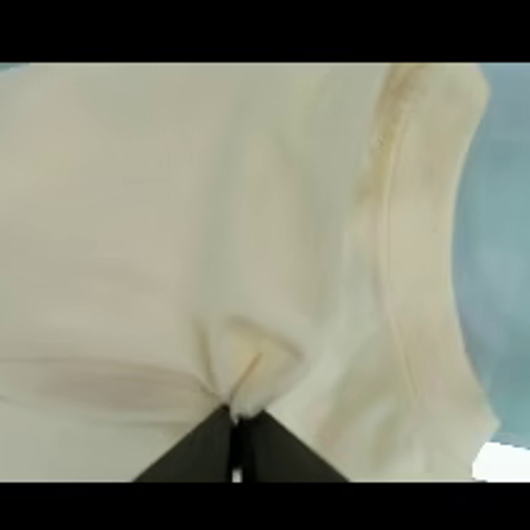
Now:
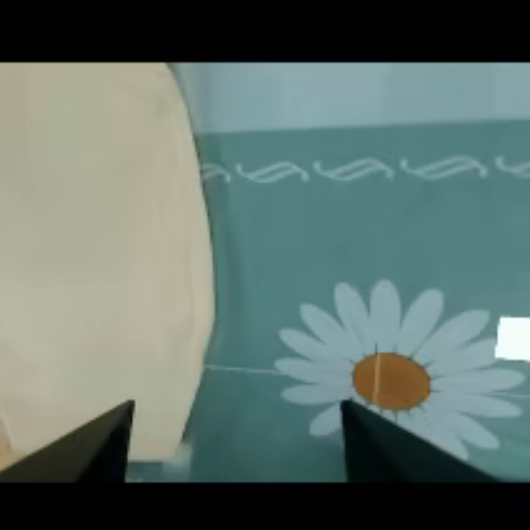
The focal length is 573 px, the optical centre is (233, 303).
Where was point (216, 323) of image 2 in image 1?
out of view
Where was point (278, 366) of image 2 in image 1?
out of view
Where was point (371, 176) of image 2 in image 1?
out of view
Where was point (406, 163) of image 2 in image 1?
out of view
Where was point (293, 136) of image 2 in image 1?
out of view
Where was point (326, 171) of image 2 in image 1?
out of view
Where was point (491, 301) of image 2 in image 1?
out of view
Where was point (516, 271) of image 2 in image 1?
out of view
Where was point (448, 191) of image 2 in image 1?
out of view
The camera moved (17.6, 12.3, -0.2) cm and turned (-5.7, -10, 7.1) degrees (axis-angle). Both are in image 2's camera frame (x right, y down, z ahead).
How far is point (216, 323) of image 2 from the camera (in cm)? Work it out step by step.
Match in image 1: out of view, so can't triangulate
Depth ≈ 33.2 cm
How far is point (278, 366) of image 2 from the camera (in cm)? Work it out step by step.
Match in image 1: out of view, so can't triangulate
Depth ≈ 33.0 cm
